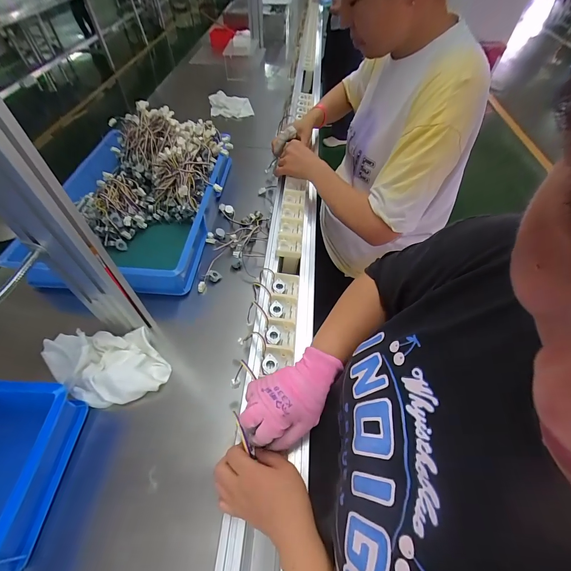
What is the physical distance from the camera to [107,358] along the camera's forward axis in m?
0.575

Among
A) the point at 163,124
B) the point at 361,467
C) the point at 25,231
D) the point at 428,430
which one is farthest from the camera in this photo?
the point at 163,124

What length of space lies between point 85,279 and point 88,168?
2.026 feet

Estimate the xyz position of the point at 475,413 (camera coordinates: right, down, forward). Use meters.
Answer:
(0.132, 0.089, 0.203)

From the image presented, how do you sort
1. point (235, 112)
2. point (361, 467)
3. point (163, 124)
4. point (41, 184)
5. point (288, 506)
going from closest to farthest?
point (361, 467) → point (288, 506) → point (41, 184) → point (163, 124) → point (235, 112)

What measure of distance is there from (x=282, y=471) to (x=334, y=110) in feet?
3.092

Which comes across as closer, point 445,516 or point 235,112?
point 445,516

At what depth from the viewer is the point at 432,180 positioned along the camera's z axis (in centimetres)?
54.2

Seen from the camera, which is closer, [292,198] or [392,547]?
[392,547]

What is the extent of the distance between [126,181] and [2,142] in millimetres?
553

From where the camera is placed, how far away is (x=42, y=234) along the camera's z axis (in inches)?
15.94

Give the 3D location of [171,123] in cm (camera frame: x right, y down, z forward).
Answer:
(-36.6, -52.0, 94.1)

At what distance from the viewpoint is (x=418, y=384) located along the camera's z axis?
0.809ft

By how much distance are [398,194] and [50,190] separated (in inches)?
20.99

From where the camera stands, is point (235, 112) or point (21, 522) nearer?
point (21, 522)

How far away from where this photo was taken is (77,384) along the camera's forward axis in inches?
21.66

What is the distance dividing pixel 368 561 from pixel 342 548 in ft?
0.100

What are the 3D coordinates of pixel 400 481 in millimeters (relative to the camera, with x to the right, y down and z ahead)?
(88, 150, 224)

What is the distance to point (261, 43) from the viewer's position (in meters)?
1.984

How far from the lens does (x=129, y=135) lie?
0.900 meters

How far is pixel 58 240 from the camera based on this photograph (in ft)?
1.353

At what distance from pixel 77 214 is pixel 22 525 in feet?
1.506

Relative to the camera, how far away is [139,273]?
0.634 m
